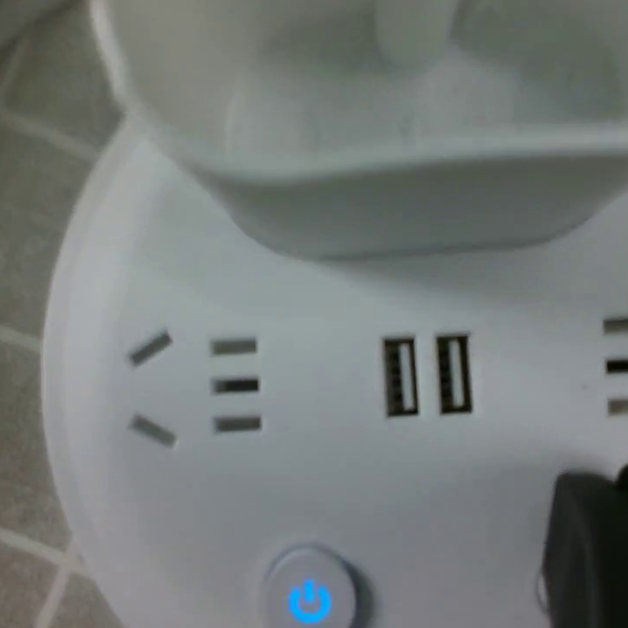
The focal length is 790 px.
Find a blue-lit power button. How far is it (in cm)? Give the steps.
Position in the image: (310, 587)
Edges: (264, 587), (353, 587)
Span in the image = 353 − 264 = 89 px
Physical span ≈ 1.4 cm
Distance from the camera = focal length × physical span ÷ span in the image = 790 × 1.4 ÷ 89 = 12.4 cm
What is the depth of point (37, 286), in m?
0.15
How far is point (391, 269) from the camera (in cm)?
12.6
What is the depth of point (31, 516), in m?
0.16
